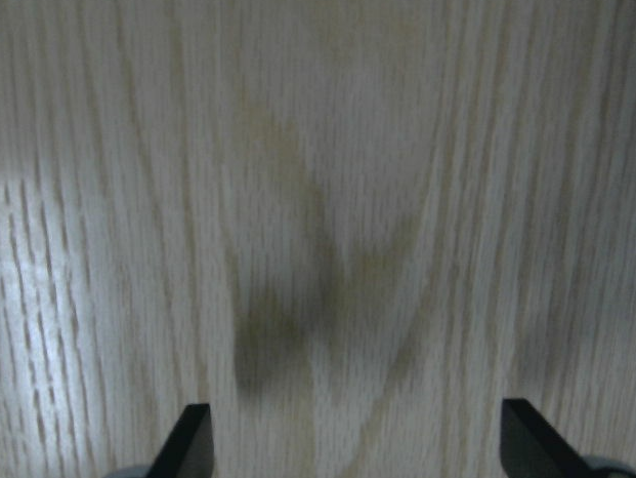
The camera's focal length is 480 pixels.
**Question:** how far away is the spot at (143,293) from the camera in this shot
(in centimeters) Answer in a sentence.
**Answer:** Measured from the camera, the spot at (143,293) is 16.6 centimeters away.

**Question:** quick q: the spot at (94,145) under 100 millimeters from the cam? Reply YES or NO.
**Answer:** NO

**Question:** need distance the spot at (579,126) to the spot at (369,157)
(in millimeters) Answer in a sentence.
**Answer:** The distance separating the spot at (579,126) and the spot at (369,157) is roughly 73 millimeters.

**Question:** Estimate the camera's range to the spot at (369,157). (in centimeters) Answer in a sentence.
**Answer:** Relative to the camera, the spot at (369,157) sits at a depth of 16.1 centimeters.

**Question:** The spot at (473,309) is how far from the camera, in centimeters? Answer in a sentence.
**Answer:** The z-distance from the camera to the spot at (473,309) is 17.3 centimeters.

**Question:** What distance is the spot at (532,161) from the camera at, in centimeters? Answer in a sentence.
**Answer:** Measured from the camera, the spot at (532,161) is 16.4 centimeters away.

